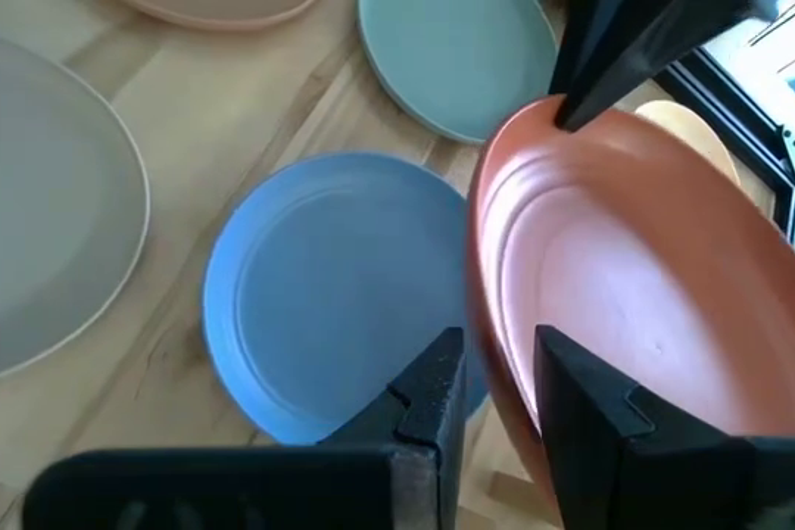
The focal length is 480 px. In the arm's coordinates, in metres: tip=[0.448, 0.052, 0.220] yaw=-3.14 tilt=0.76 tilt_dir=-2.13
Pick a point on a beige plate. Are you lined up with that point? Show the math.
Beige plate: pixel (61, 171)
Where the gripper would land if lowered straight down: (493, 349)
Gap right in the picture ~ -0.147 m
Gap up in the picture ~ 0.107 m
Picture right, in the arm's axes = (cos(yaw), sin(yaw)) = (cos(-3.14), sin(-3.14)) = (-1.000, -0.002)
Picture up, in the arm's axes = (-sin(yaw), cos(yaw)) = (0.002, -1.000)
Move = gap right * picture right + gap up * picture up = -0.147 * (-1.000, -0.002) + 0.107 * (0.002, -1.000) = (0.147, -0.107) m
Target = tip + move = (0.448, 0.052) + (0.147, -0.107) = (0.595, -0.055) m
Distance to move = sqrt(0.147**2 + (-0.107)**2) = 0.182 m
Lined up (within 0.02 m)? 0.182 >= 0.02, so no
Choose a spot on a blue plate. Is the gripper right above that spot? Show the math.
Blue plate: pixel (336, 280)
Where the gripper would land if lowered straight down: (493, 349)
Gap right in the picture ~ 0.009 m, ignoring height (the point only appears left of the landing spot because of the viewpoint)
Gap up in the picture ~ 0.064 m
Picture right, in the arm's axes = (cos(yaw), sin(yaw)) = (cos(-3.14), sin(-3.14)) = (-1.000, -0.002)
Picture up, in the arm's axes = (-sin(yaw), cos(yaw)) = (0.002, -1.000)
Move = gap right * picture right + gap up * picture up = 0.009 * (-1.000, -0.002) + 0.064 * (0.002, -1.000) = (-0.009, -0.064) m
Target = tip + move = (0.448, 0.052) + (-0.009, -0.064) = (0.439, -0.012) m
Distance to move = sqrt((-0.009)**2 + (-0.064)**2) = 0.065 m
Lined up (within 0.02 m)? 0.065 >= 0.02, so no
